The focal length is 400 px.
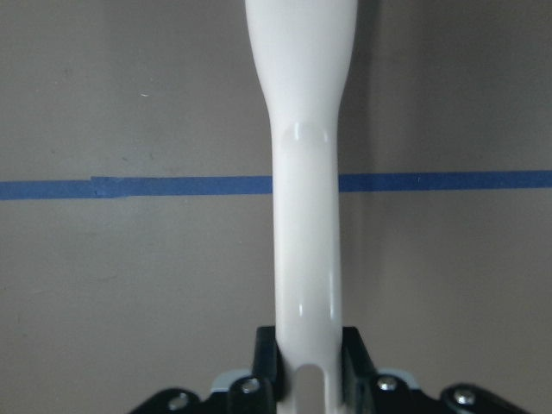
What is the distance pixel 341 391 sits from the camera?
0.453 feet

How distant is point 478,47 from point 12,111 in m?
0.234

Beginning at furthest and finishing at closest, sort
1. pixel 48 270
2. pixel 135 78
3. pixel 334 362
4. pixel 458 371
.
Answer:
1. pixel 458 371
2. pixel 48 270
3. pixel 135 78
4. pixel 334 362

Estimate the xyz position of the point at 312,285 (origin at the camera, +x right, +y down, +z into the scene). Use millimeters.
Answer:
(11, 28, 138)

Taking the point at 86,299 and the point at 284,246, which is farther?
the point at 86,299

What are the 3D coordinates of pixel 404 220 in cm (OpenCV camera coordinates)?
(6.9, 0.9, 22.3)

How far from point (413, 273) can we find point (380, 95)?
104mm

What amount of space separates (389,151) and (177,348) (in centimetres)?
16.7

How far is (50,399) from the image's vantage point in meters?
0.244

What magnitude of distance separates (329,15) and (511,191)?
5.87 inches

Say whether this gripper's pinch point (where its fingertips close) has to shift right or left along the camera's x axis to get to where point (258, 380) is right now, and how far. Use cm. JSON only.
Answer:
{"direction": "left", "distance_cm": 1.7}

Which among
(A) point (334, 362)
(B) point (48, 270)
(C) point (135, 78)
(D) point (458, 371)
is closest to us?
(A) point (334, 362)

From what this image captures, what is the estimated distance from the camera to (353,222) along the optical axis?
22.2cm

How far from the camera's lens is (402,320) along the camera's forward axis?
241mm

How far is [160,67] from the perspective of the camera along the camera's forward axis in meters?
0.194

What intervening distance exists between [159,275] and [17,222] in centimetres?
7.9

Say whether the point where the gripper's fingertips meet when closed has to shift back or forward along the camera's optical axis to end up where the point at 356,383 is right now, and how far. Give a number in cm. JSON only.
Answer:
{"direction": "back", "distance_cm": 4.1}

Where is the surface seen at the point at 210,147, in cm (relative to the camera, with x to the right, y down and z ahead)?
(-3.6, -3.0, 20.6)

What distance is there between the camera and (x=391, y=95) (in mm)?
204

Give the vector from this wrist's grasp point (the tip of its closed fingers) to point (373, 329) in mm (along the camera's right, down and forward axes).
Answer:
(45, 16, 82)

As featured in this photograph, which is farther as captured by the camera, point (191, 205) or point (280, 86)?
point (191, 205)

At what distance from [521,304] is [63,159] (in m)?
0.275

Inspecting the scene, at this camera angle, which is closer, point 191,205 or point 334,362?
point 334,362

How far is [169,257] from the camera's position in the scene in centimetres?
22.2

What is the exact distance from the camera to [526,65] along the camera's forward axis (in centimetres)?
20.3

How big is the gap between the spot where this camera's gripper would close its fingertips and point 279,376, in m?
0.025

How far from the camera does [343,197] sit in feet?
0.713
